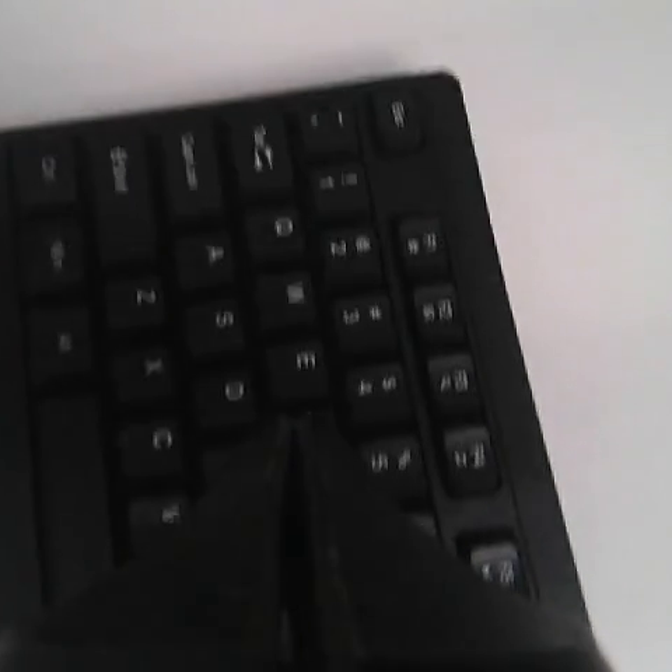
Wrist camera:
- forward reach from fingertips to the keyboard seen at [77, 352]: 2.3 in
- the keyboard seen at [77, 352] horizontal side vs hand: left
